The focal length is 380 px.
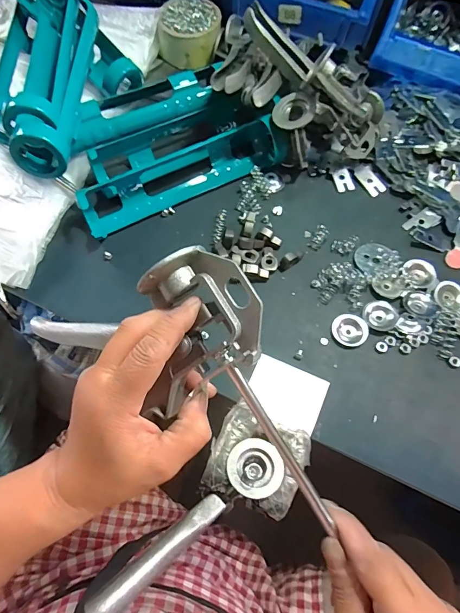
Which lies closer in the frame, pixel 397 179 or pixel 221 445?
pixel 221 445

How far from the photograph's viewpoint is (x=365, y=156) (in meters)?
0.49

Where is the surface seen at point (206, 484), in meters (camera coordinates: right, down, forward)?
(-0.020, 0.151, 0.309)

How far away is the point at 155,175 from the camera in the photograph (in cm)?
46.3

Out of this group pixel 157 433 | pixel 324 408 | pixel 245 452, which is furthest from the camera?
pixel 324 408

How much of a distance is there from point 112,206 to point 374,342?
0.33 m

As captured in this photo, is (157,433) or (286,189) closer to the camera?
(157,433)

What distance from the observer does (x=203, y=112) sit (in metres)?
0.49

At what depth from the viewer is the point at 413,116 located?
20.04 inches

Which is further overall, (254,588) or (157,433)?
(254,588)

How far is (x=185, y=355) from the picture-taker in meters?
0.23

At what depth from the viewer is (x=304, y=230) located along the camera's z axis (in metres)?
0.45

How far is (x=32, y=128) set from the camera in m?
0.37

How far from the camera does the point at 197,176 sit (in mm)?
475

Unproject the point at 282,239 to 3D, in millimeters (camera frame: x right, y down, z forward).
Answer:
(58, -74, 442)

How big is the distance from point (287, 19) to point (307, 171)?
0.21 metres

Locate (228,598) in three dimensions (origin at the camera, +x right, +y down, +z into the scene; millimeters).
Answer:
(-1, 316, 390)

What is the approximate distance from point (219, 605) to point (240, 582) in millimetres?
109

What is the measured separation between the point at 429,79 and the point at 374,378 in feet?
1.31

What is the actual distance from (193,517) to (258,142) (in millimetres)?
421

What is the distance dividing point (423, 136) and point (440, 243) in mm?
143

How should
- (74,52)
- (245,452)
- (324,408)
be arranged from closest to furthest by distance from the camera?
(245,452) < (324,408) < (74,52)

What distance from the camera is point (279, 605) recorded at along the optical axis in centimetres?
44.2
